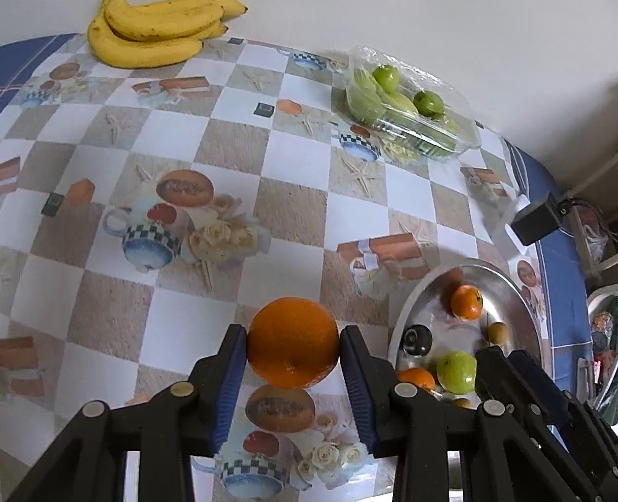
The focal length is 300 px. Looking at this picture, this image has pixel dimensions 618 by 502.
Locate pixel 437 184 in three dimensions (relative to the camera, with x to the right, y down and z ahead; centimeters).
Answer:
(16.4, -8.4, 35.4)

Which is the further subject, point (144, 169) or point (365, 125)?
point (365, 125)

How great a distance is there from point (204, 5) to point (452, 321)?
0.482 metres

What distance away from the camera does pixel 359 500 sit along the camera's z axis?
191 mm

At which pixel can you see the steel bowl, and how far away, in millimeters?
(507,304), 296 millimeters

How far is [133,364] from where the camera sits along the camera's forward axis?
0.187 metres

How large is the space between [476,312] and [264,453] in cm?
23.5

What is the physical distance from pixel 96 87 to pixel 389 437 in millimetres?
430

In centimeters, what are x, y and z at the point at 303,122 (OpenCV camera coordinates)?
(-0.5, -14.6, 32.4)

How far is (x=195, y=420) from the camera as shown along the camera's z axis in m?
0.069

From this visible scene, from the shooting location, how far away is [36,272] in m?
0.182

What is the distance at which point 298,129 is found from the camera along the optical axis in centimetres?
31.7

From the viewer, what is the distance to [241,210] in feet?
0.861

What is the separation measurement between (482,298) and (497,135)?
37.8cm

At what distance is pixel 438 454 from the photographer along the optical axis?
0.178ft

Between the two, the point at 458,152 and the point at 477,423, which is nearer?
the point at 477,423

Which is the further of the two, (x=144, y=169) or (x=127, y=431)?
(x=144, y=169)

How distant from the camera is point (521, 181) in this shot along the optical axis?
1.455ft
